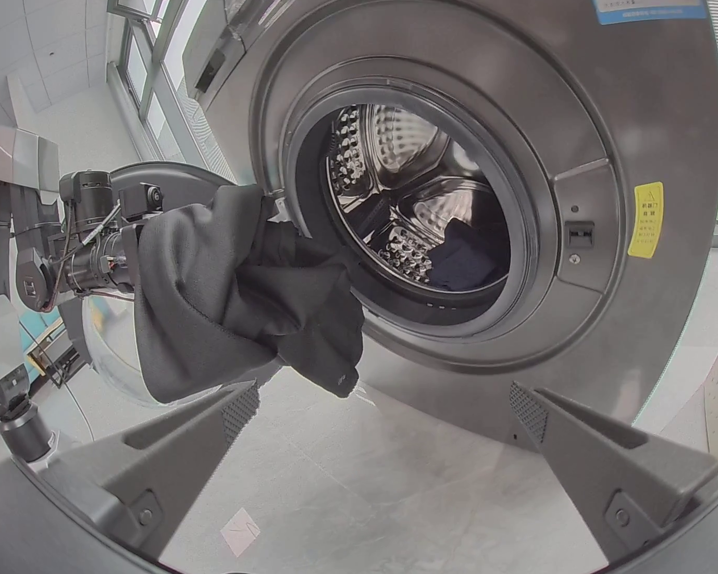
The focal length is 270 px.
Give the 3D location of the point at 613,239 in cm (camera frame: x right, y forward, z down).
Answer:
(17.3, 13.7, -2.6)

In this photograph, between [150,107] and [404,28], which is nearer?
[404,28]

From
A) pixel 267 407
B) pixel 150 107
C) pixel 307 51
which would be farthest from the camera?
pixel 150 107

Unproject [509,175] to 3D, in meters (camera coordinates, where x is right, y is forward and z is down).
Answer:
(0.106, 0.163, -0.077)

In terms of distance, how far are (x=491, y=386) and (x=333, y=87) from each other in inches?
15.89

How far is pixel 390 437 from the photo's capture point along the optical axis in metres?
0.564

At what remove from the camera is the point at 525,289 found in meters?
0.215

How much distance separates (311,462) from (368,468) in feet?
0.467

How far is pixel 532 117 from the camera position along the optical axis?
0.420 ft

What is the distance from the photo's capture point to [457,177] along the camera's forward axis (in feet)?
1.558

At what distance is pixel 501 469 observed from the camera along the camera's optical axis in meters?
0.413

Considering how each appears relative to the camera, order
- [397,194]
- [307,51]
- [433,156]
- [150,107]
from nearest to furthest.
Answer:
[307,51] → [433,156] → [397,194] → [150,107]

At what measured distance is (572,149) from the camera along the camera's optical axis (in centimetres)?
12.4

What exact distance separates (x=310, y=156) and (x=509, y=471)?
0.610 meters

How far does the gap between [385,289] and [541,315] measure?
24.5cm

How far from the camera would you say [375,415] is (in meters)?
0.622

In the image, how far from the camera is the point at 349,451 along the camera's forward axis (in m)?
0.571

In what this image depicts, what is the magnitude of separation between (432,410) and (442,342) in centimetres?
26.2

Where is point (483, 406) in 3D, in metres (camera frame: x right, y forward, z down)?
(0.194, 0.396, 0.197)

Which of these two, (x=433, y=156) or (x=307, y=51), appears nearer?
(x=307, y=51)

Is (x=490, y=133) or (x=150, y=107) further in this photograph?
(x=150, y=107)

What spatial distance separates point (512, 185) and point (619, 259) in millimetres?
96

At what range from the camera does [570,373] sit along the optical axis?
0.772ft
